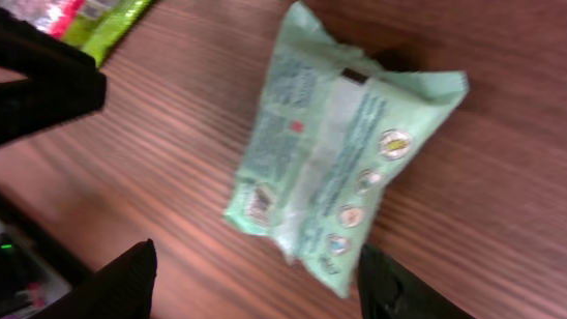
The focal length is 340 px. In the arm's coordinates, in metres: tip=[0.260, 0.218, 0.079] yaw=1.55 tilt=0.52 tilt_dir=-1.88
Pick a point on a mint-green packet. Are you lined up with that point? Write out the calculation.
Mint-green packet: pixel (344, 129)
Spot straight below the gripper: (326, 179)
Gap right in the image ≈ 0.006 m
Gap up in the image ≈ 0.024 m
Image right, in the arm's axes = (cos(yaw), sin(yaw)) = (cos(1.55), sin(1.55)) = (0.021, 1.000)
Image up, in the arm's axes = (-sin(yaw), cos(yaw)) = (-1.000, 0.021)
Move = gap right × image right + gap up × image up = 0.006 × (0.021, 1.000) + 0.024 × (-1.000, 0.021) = (-0.024, 0.007) m
New position = tip + move = (0.260, 0.218) + (-0.024, 0.007) = (0.236, 0.225) m
Length of the move = √((-0.024)² + 0.007²) = 0.025 m
Lined up (within 0.02 m)? 0.025 ≥ 0.02, so no
